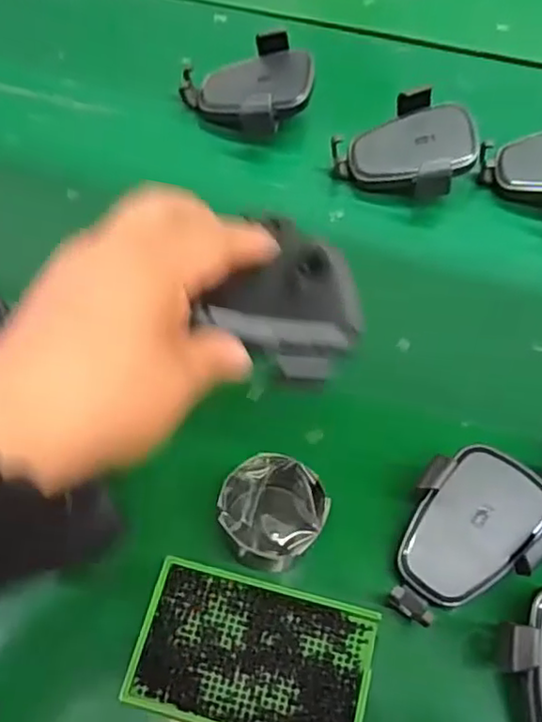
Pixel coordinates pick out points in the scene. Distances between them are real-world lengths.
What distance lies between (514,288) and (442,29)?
30.8 centimetres

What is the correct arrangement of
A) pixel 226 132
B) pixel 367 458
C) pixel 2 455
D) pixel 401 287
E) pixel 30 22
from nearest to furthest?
1. pixel 2 455
2. pixel 367 458
3. pixel 401 287
4. pixel 226 132
5. pixel 30 22

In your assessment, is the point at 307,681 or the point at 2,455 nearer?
the point at 2,455

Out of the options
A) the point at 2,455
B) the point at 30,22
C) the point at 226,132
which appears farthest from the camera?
the point at 30,22

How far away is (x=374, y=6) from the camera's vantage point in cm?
73.4

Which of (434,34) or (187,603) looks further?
(434,34)

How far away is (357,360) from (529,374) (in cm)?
12.8

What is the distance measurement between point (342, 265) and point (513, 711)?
0.28m

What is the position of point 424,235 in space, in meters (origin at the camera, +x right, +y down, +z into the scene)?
(0.129, -0.098, 0.584)

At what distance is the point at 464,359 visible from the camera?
0.51 meters

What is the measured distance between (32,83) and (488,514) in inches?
22.25

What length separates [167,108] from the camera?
63.9 centimetres

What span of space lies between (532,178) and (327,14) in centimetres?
28.5

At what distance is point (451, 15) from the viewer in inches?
28.52

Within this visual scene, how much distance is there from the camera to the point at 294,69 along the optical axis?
624mm

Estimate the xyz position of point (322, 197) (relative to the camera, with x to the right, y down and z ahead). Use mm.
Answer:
(43, -132, 597)

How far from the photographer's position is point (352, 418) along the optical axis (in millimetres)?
495

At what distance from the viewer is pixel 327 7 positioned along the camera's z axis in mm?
732

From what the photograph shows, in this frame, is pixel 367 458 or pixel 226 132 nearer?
pixel 367 458

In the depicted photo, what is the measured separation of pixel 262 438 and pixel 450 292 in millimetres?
198

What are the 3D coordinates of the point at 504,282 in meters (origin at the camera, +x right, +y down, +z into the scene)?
(0.191, -0.056, 0.560)

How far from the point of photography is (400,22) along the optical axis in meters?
0.73

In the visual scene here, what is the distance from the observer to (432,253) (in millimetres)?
574
